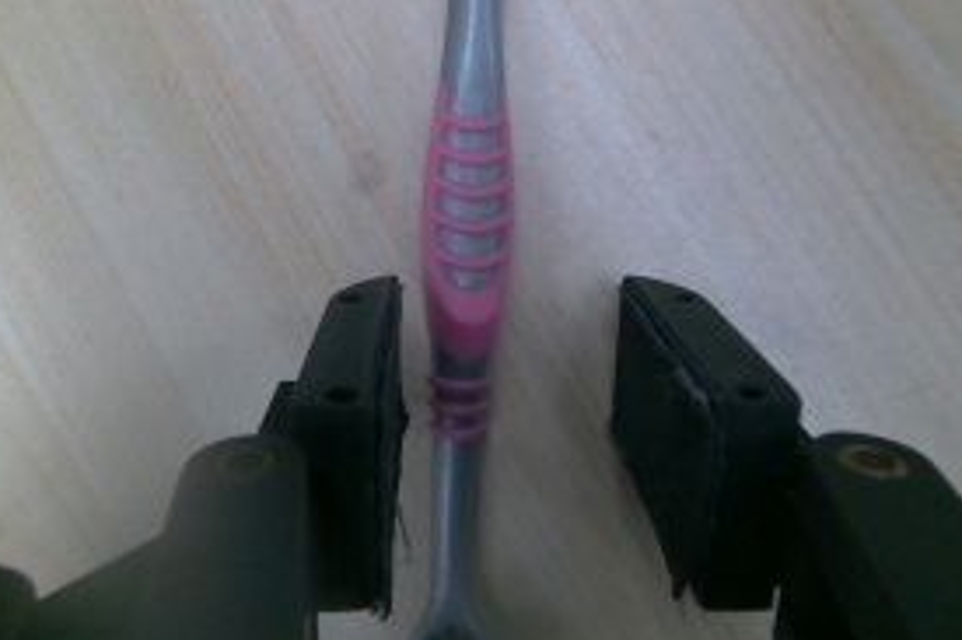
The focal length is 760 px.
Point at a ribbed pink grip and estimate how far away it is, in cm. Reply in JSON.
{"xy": [467, 271], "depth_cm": 11.2}
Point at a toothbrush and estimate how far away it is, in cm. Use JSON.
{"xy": [467, 176], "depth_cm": 11.2}
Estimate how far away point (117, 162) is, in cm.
12.2
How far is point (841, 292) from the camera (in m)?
0.112
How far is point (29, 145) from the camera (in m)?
0.124
